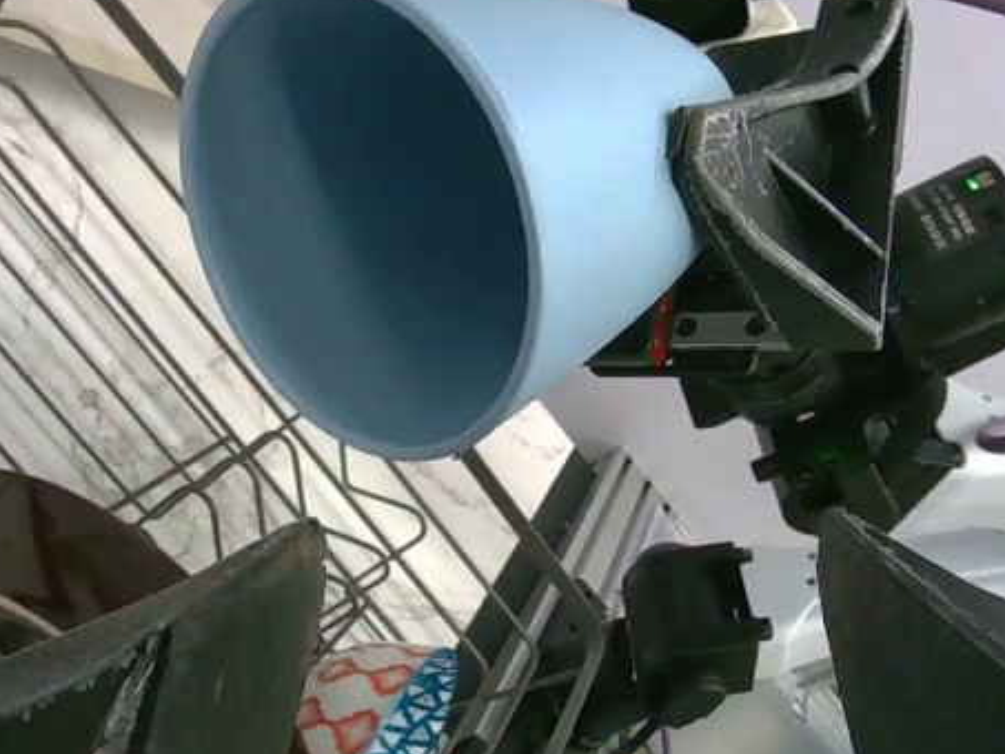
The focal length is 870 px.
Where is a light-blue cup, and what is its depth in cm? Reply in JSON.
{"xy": [435, 207], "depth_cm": 18.1}
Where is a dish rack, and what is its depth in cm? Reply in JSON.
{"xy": [45, 340], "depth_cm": 40.4}
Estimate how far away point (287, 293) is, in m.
0.16
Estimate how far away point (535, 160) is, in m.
0.12
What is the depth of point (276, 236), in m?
0.16
